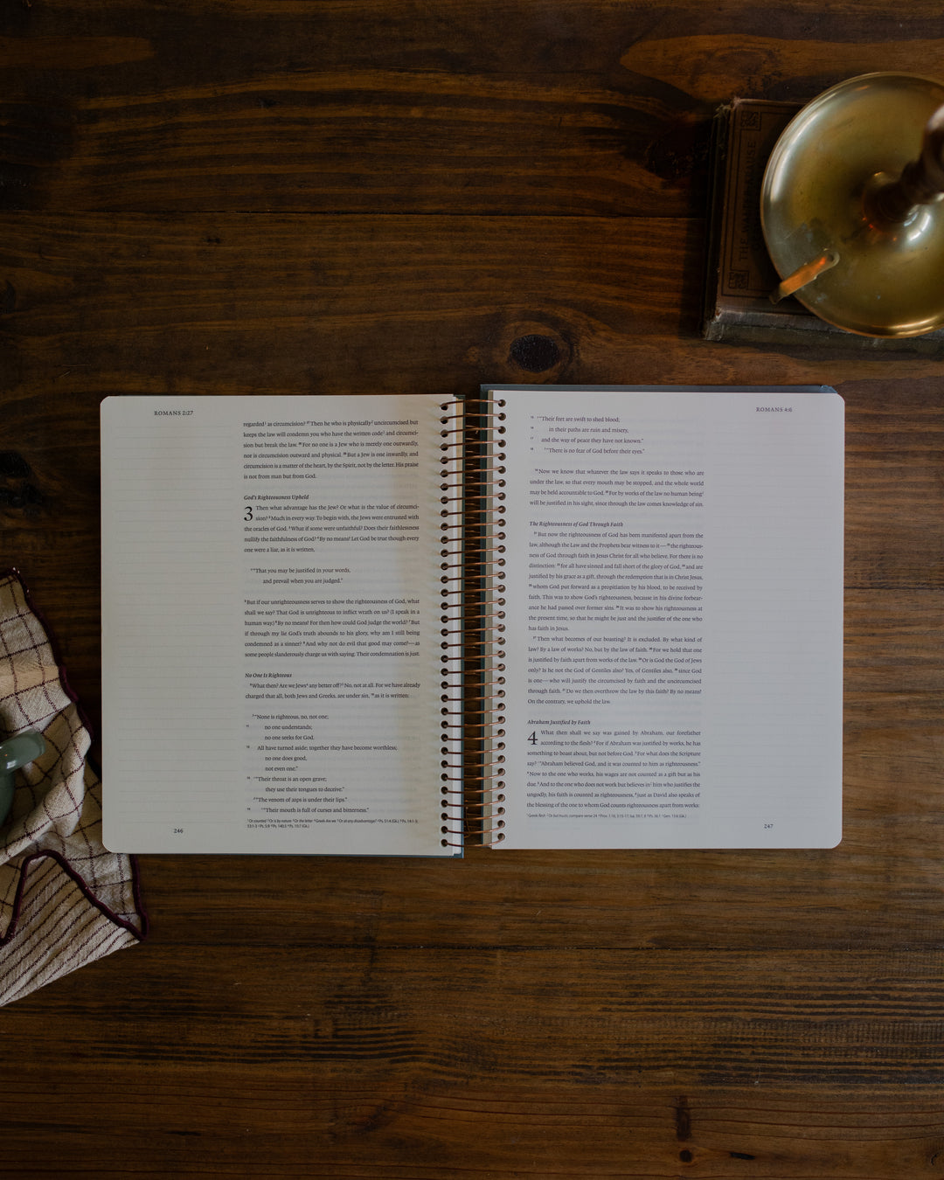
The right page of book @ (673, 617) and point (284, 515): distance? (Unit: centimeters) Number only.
20.1
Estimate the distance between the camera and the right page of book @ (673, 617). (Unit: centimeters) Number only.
48.5
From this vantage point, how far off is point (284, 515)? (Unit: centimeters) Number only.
48.4
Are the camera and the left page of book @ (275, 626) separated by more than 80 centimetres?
Nope
